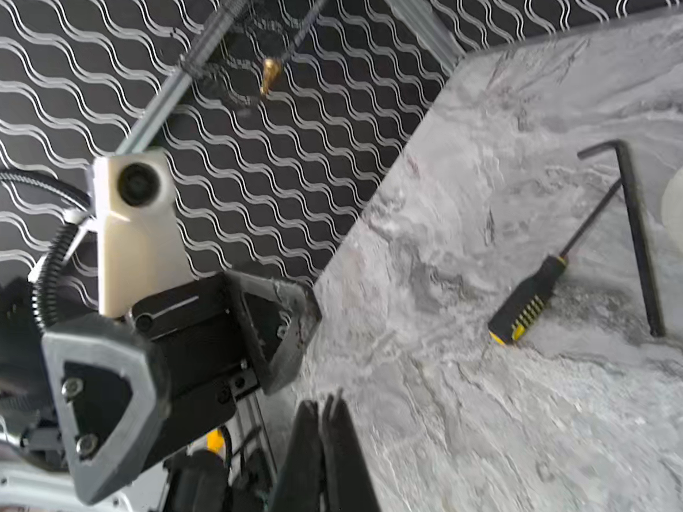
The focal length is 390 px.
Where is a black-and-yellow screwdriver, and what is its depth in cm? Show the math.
Position in the image: (527, 301)
Opposite edges: (496, 340), (620, 184)
Size in the image = sqrt((620 - 496)**2 + (340 - 184)**2) = 199 px
Actual size ~ 18.8 cm
Distance = focal length * actual size / size in the image = 390 * 18.8 / 199 = 36.8 cm
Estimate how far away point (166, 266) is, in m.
0.209
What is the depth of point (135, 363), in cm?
12.0
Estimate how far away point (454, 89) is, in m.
0.718
